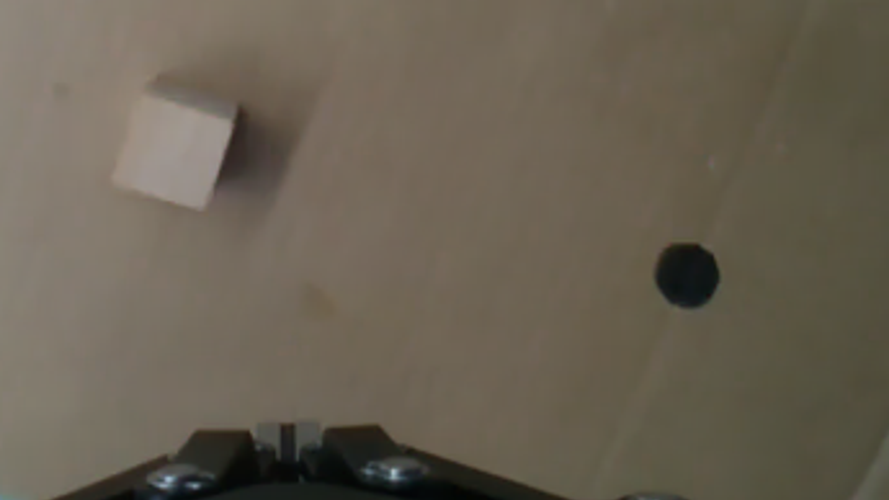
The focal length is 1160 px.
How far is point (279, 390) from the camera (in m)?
0.395
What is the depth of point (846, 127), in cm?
37.3
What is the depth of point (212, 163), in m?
0.361
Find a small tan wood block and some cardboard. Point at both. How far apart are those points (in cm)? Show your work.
Small tan wood block: at (184, 119), depth: about 36.0 cm
Cardboard: at (578, 45), depth: about 36.7 cm
Difference across the image: about 12.6 cm
Depth difference = 36.7 - 36.0 = 0.7 cm
Distance = sqrt(difference across the image^2 + depth difference^2) = sqrt(12.6^2 + 0.7^2) = 12.6 cm
